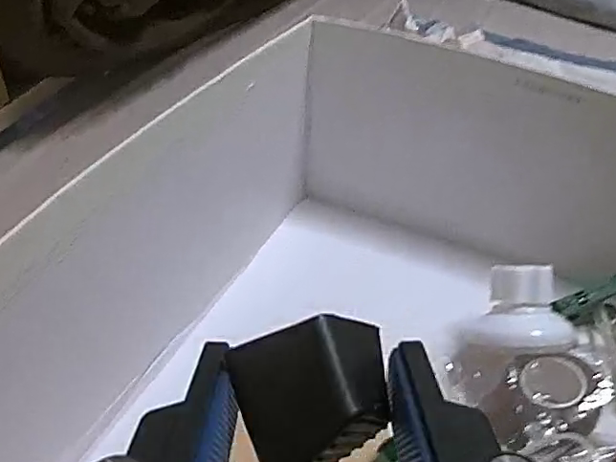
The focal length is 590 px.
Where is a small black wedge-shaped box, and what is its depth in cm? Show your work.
Location: (311, 385)
Edges: (245, 425), (384, 373)
Span in the image = sqrt((384 - 245)**2 + (425 - 373)**2) = 148 px
Real span ~ 2.8 cm
Distance = focal length * real span / span in the image = 590 * 2.8 / 148 = 11.2 cm
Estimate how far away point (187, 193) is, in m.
0.239
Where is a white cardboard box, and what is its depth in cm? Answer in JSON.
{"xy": [422, 165], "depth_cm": 31.4}
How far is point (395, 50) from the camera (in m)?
0.285
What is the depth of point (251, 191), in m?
0.294
